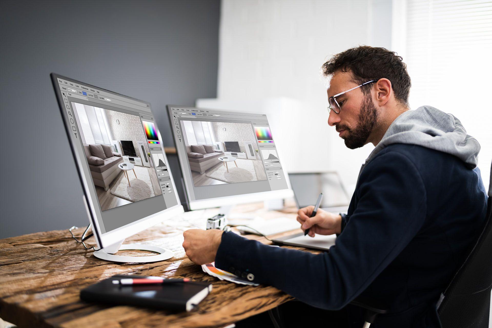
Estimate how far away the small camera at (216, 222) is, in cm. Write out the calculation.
Edge pixels: (206, 222), (225, 222)
Real size ≈ 7.1 cm
Apparent size = 225 - 206 = 19 px
Focal length ≈ 330 px
Distance from the camera = focal length × real size / apparent size = 330 × 7.1 / 19 = 123.3 cm
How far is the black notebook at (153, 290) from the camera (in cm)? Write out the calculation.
Edge pixels: (83, 289), (206, 296)
Real size ≈ 24.6 cm
Apparent size = √((206 - 83)² + (296 - 289)²) = 123 px
Distance from the camera = focal length × real size / apparent size = 330 × 24.6 / 123 = 66.0 cm
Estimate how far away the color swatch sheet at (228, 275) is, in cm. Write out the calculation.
Edge pixels: (204, 264), (253, 286)
Real size ≈ 13.9 cm
Apparent size = √((253 - 204)² + (286 - 264)²) = 54 px
Distance from the camera = focal length × real size / apparent size = 330 × 13.9 / 54 = 84.9 cm
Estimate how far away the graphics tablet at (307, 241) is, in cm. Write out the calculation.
Edge pixels: (271, 239), (334, 244)
Real size ≈ 22.8 cm
Apparent size = √((334 - 271)² + (244 - 239)²) = 63 px
Distance from the camera = focal length × real size / apparent size = 330 × 22.8 / 63 = 119.4 cm
